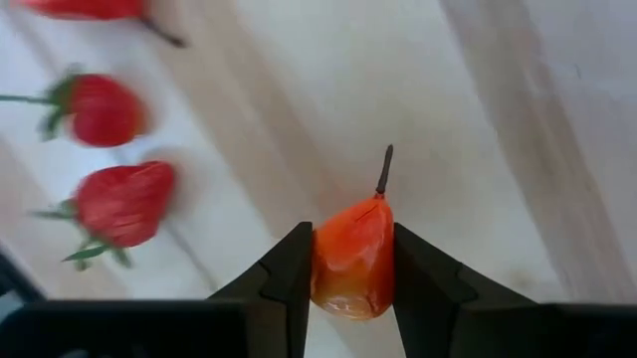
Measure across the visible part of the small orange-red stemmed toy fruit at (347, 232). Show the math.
Real span ≈ 2.3 cm
Edges: (315, 232), (393, 232)
Span in pixels = 393 − 315 = 78 px
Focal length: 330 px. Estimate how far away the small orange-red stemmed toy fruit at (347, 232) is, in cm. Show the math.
Distance from the camera = focal length × real span / span in pixels = 330 × 2.3 / 78 = 9.7 cm
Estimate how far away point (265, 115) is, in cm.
11.5
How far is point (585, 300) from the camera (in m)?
0.116
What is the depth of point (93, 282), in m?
0.164
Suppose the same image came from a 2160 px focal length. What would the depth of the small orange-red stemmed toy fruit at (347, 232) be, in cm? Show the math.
Distance from the camera = focal length × real span / span in pixels = 2160 × 2.3 / 78 = 63.7 cm
